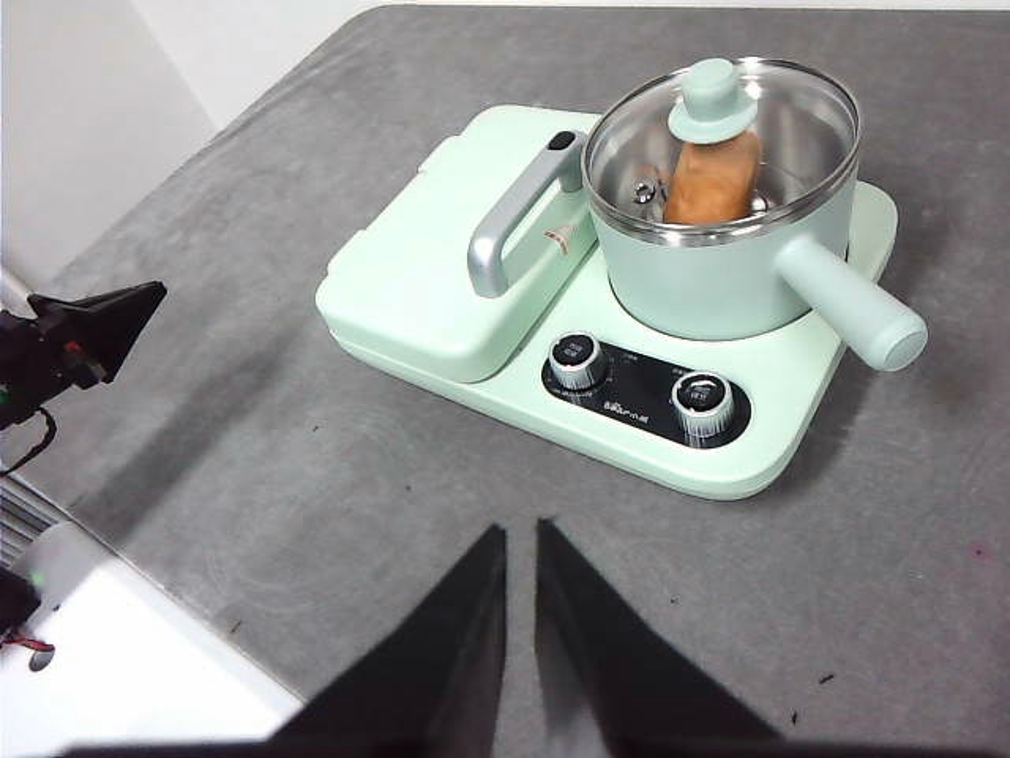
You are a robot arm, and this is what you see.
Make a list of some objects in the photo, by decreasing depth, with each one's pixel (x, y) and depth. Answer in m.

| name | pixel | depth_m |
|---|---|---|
| light green electric cooker | [529, 277] | 0.477 |
| brown bread | [714, 183] | 0.405 |
| light green pot | [756, 273] | 0.390 |

